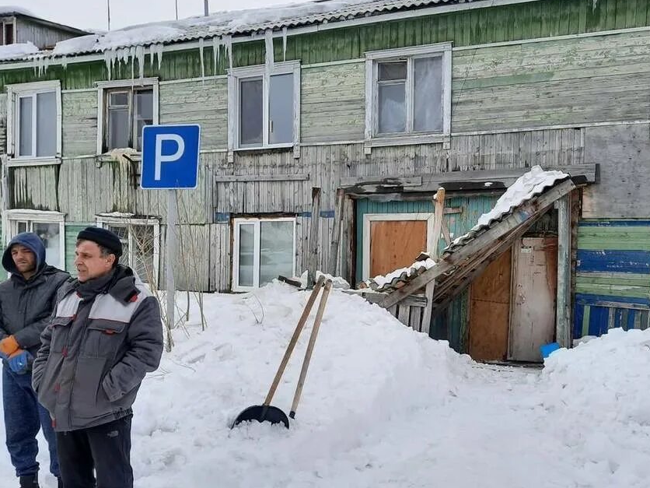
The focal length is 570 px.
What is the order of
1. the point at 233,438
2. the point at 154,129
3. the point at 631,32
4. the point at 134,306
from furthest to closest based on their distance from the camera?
the point at 631,32
the point at 154,129
the point at 233,438
the point at 134,306

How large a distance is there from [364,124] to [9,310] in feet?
25.5

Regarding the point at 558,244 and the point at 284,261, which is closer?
the point at 558,244

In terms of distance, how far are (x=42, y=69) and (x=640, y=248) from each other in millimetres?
13032

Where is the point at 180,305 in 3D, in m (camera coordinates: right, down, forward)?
(-2.34, 1.00, 9.30)

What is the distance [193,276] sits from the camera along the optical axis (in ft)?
37.7

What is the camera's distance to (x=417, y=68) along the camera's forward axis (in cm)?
1049

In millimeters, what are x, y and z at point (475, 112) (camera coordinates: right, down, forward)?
(2629, -2296, 9917)

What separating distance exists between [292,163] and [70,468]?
8504mm

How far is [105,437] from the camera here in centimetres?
323

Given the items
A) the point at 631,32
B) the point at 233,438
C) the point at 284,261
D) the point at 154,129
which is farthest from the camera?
the point at 284,261

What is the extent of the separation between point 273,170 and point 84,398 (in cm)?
864

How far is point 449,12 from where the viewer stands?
32.6 ft

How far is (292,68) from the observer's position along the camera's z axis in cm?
1130

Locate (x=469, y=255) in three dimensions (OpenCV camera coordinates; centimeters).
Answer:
(202, 16, 795)

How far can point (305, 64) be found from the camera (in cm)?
1119

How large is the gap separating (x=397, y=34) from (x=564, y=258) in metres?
4.97

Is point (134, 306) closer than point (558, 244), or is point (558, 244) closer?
point (134, 306)

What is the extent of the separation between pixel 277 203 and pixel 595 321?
6.09 metres

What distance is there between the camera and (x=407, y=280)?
8230 millimetres

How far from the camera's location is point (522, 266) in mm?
9659

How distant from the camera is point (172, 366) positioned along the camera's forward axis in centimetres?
628
